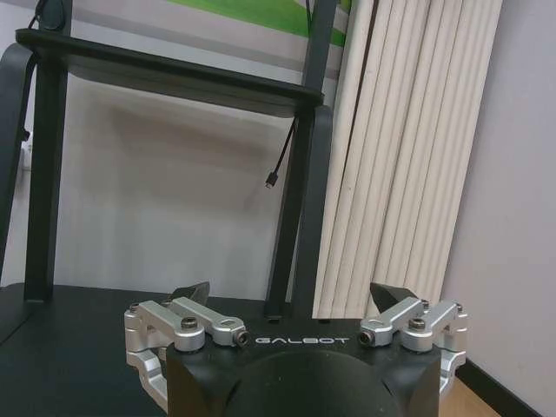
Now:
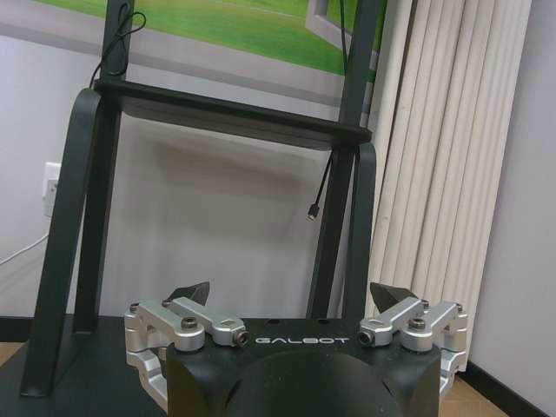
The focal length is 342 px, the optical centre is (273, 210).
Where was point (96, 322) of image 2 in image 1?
[51, 291]
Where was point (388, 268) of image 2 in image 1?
[351, 243]
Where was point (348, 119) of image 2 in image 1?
[311, 84]
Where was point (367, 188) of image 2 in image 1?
[322, 155]
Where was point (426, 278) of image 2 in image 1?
[392, 250]
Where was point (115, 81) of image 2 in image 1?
[39, 32]
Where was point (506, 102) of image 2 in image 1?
[481, 69]
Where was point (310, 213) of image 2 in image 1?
[268, 181]
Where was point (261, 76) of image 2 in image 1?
[222, 38]
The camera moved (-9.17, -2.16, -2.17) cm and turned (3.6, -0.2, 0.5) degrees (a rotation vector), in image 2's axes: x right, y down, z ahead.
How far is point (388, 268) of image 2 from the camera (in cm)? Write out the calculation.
In image 1: (351, 243)
Lens distortion: small
Corrected for the turn = (351, 243) rotated by (-3.6, 0.2, -0.5) degrees = (353, 264)
Shift in x = 353 - 388 = -35 px
Pixels from centre = 353 - 273 = 80 px
Depth = (focal length * move right - pixels from centre * move ahead) / shift = (342 * (-9.17) - 80 * (-2.17)) / (-35) = (-3136.14 - (-173.6)) / (-35) = -2962.54 / (-35) = 84.6 cm
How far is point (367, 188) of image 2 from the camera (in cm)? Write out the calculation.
In image 1: (322, 155)
Lens distortion: small
Corrected for the turn = (322, 155) rotated by (-3.6, 0.2, -0.5) degrees = (322, 176)
Shift in x = 322 - 367 = -45 px
Pixels from centre = 322 - 273 = 49 px
Depth = (focal length * move right - pixels from centre * move ahead) / shift = (342 * (-9.17) - 49 * (-2.17)) / (-45) = (-3136.14 - (-106.33)) / (-45) = -3029.81 / (-45) = 67.3 cm
